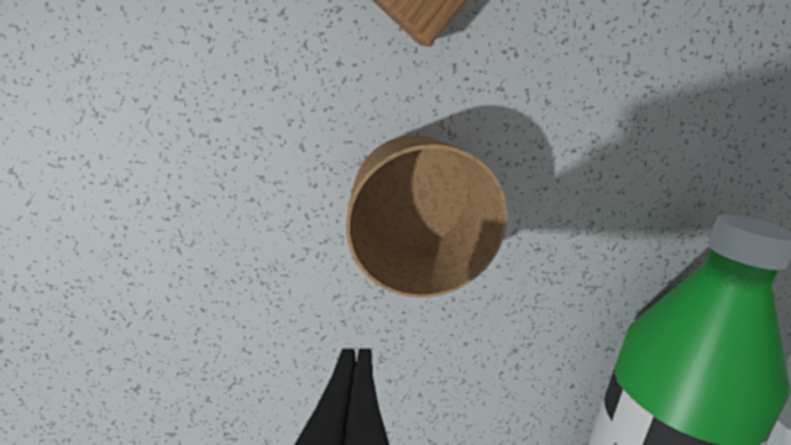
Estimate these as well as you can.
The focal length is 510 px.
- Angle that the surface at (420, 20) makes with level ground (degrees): 0
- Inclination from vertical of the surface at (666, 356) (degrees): 18
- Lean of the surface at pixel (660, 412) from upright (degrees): 33
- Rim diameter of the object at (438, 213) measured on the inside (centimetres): 6
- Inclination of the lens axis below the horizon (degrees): 68
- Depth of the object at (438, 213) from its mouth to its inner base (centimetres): 4
